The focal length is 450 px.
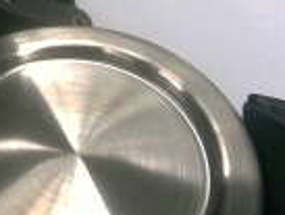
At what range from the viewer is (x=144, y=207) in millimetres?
84

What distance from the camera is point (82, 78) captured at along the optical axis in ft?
0.311

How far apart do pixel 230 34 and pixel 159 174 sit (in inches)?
11.25

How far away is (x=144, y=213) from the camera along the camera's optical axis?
8.3cm

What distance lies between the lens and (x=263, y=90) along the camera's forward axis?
328mm

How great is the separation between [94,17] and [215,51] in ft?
0.303

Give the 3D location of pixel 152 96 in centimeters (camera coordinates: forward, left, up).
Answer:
(9.6, -0.2, 0.2)

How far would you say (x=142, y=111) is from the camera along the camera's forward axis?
9.4 centimetres

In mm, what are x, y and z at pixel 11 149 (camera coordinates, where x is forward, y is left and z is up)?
(83, 25, -8)

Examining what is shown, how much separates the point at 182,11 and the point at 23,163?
0.304m

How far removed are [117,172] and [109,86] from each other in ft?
0.062

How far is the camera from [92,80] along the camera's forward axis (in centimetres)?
9.5

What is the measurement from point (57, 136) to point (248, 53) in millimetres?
280

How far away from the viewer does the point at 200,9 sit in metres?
0.374

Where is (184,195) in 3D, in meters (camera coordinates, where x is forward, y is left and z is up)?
(0.087, -0.007, -0.016)

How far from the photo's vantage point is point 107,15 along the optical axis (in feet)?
1.171

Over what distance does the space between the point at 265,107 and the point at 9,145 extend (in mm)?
52

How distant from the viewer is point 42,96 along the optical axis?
3.55 inches
